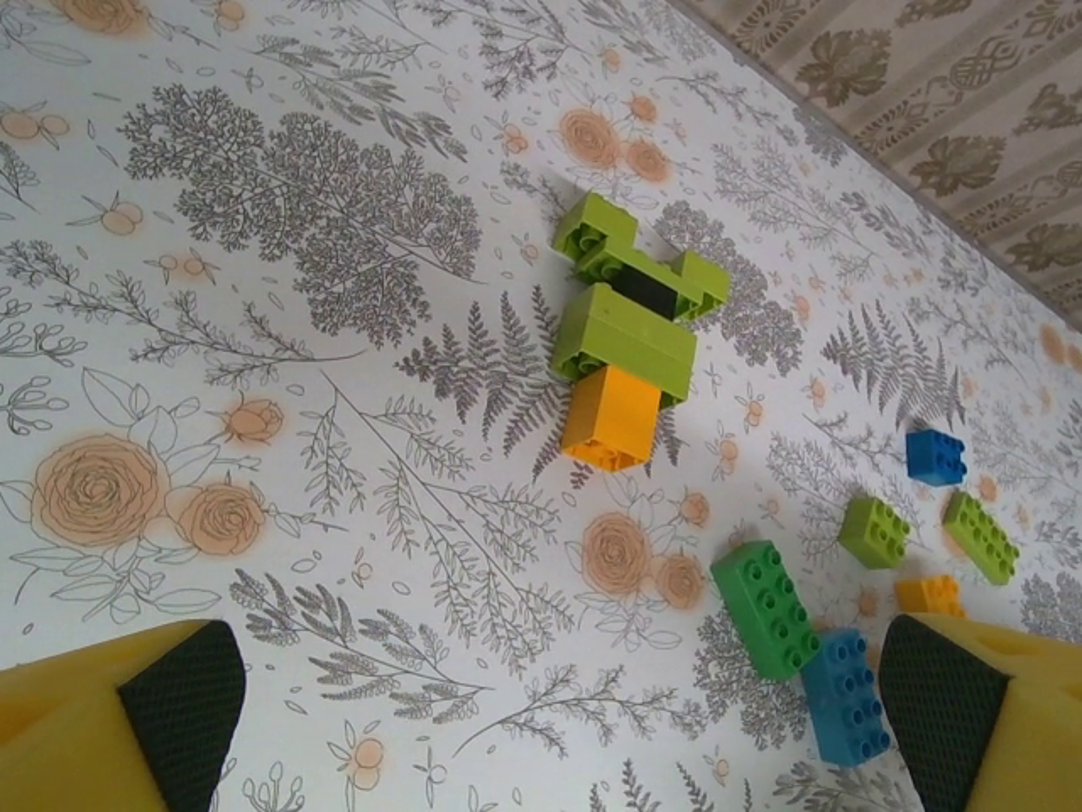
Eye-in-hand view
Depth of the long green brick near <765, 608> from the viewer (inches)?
13 inches.
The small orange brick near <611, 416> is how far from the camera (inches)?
12 inches.
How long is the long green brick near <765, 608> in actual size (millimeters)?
68 millimeters.
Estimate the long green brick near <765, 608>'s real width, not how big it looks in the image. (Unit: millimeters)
36 millimeters.
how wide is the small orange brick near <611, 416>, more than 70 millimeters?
No.
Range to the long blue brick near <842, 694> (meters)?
0.34 meters.
